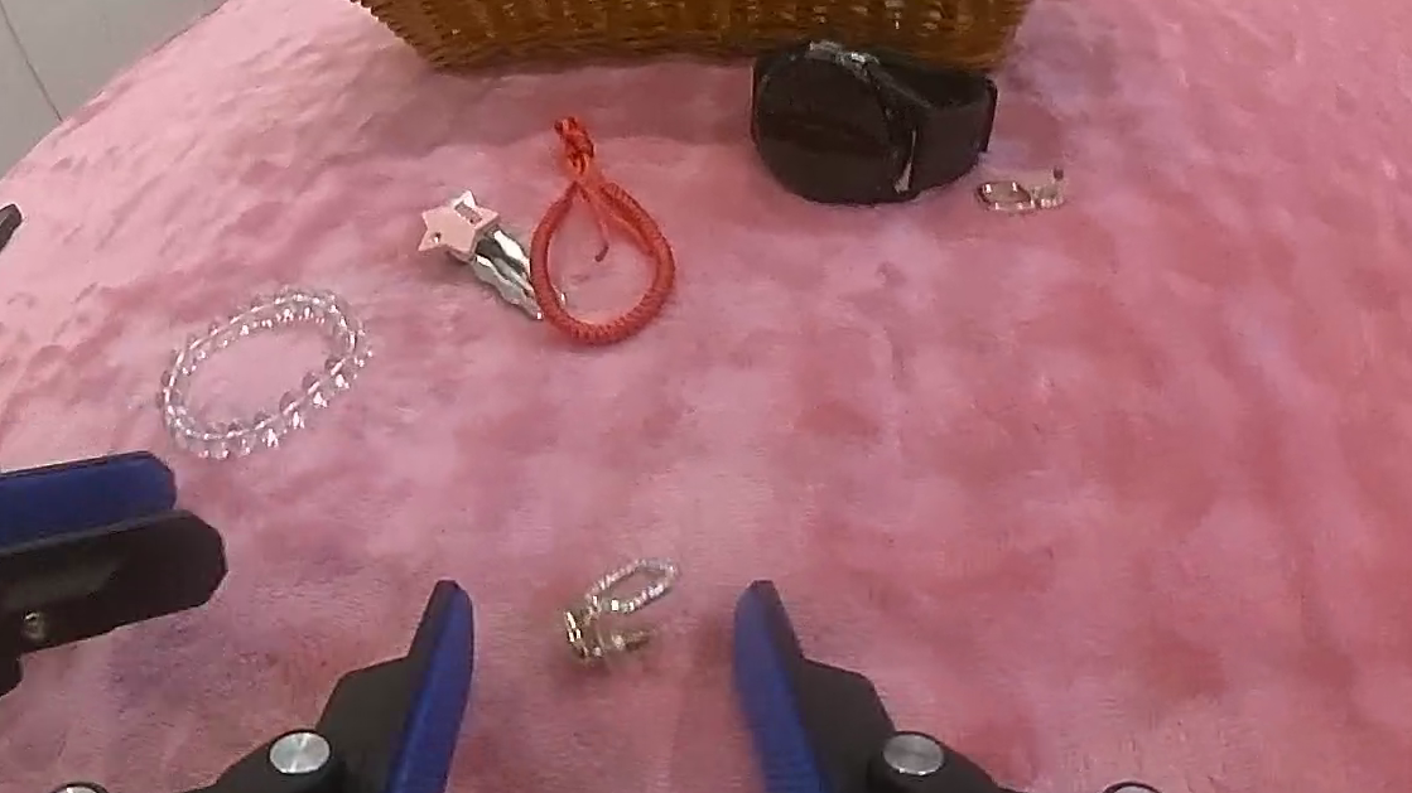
the small silver earring at <616, 608> real-world length - 20 mm
